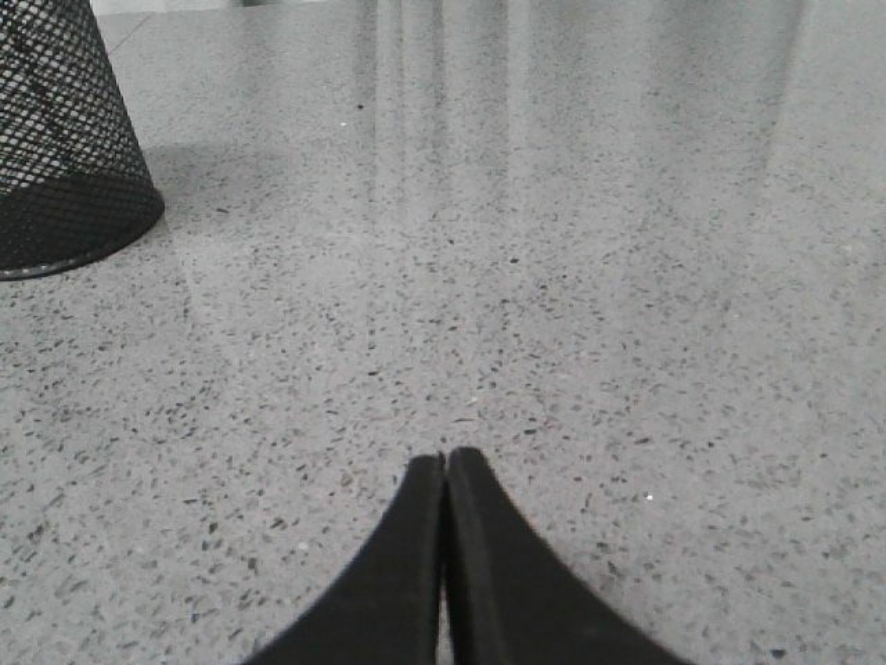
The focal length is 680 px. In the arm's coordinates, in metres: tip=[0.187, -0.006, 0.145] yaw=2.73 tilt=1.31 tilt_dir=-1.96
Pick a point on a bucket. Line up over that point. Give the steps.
Bucket: pixel (62, 154)
Spot straight below the gripper: (469, 624)
Offset right in the picture: about -0.136 m
Offset up in the picture: about 0.161 m
Picture right, in the arm's axes = (cos(yaw), sin(yaw)) = (cos(2.73), sin(2.73)) = (-0.916, 0.400)
Picture up, in the arm's axes = (-sin(yaw), cos(yaw)) = (-0.400, -0.916)
Move = offset right * picture right + offset up * picture up = -0.136 * (-0.916, 0.400) + 0.161 * (-0.400, -0.916) = (0.060, -0.202) m
Goal = tip + move = (0.187, -0.006) + (0.060, -0.202) = (0.247, -0.208) m
Length of the move = sqrt(0.060^2 + (-0.202)^2) = 0.211 m
Lined up before the move (within 0.02 m)? 0.211 >= 0.02, so no
